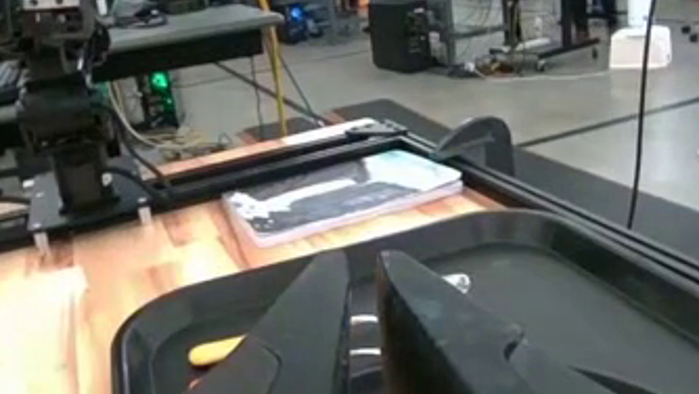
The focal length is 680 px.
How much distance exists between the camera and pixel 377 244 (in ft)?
1.811

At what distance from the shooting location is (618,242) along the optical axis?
50.0cm

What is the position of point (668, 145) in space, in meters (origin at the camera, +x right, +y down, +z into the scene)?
(1.402, -0.230, 3.068)

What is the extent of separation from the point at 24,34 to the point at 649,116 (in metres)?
3.456

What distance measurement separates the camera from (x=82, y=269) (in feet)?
2.021

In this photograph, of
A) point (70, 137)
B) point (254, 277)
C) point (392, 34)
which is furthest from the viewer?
point (392, 34)

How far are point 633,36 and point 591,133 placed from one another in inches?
54.56

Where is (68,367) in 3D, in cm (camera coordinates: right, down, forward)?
(-19.7, 11.9, 46.7)

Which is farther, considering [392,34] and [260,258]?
[392,34]

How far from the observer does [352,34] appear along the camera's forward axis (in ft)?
18.773

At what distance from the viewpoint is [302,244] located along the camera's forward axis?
0.612 metres

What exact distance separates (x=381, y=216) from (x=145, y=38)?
0.633 m

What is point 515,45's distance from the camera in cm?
492.8

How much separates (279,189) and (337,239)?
0.149 m

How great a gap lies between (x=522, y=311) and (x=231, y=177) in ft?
1.295

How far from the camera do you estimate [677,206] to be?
2498mm

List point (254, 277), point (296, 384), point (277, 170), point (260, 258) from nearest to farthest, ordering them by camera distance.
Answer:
point (296, 384), point (254, 277), point (260, 258), point (277, 170)

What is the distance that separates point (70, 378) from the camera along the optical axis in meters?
0.456

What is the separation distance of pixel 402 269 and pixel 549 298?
0.413m

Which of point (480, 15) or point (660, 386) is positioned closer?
point (660, 386)

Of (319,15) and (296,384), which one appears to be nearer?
(296,384)

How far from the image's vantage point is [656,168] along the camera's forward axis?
2.860 meters

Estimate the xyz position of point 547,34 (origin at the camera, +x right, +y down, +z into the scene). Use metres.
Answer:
(1.458, -1.206, 5.066)
